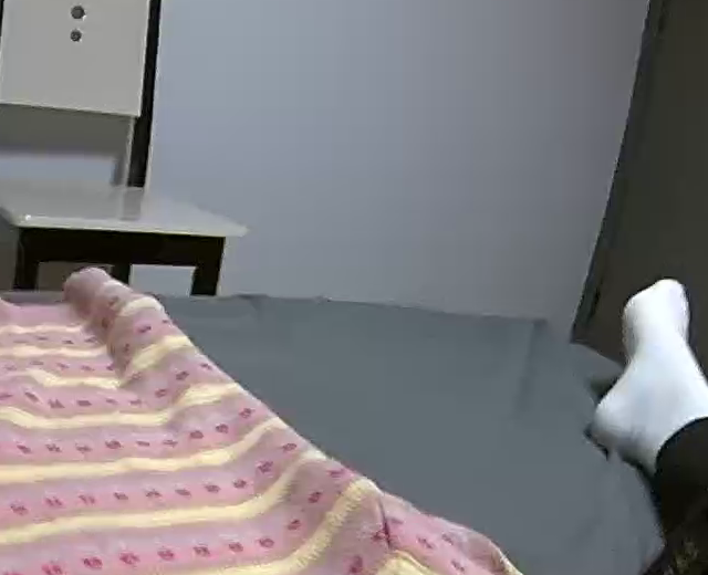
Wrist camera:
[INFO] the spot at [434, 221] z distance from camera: 2.600 metres
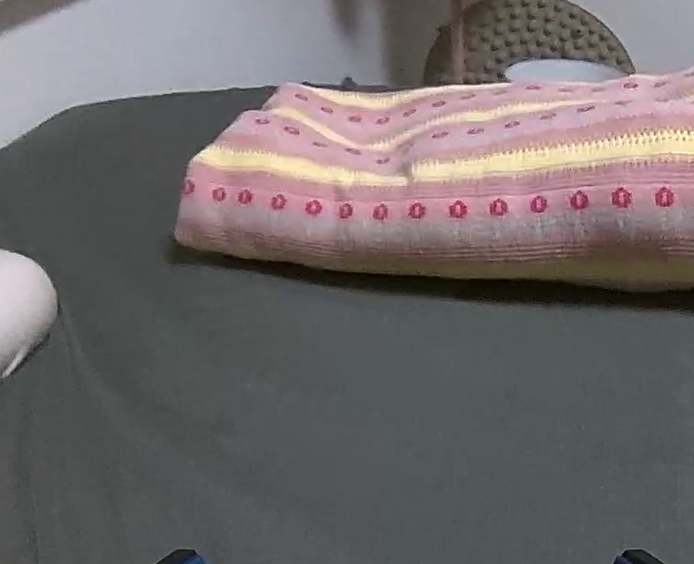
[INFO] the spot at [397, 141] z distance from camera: 0.352 metres
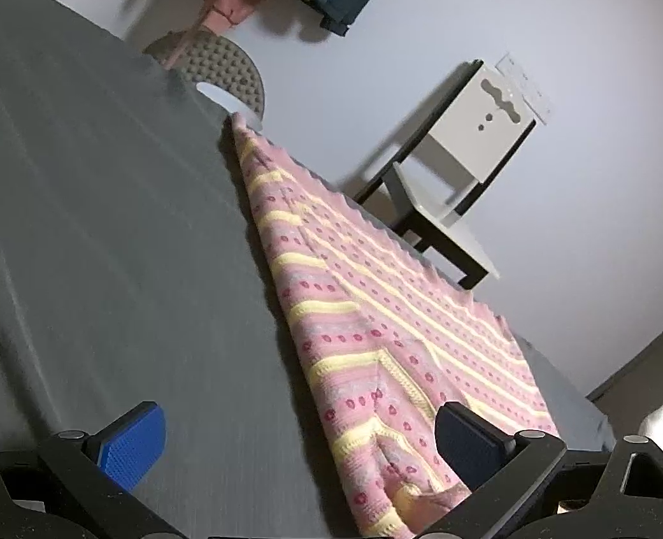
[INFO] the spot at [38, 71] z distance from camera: 0.300 metres
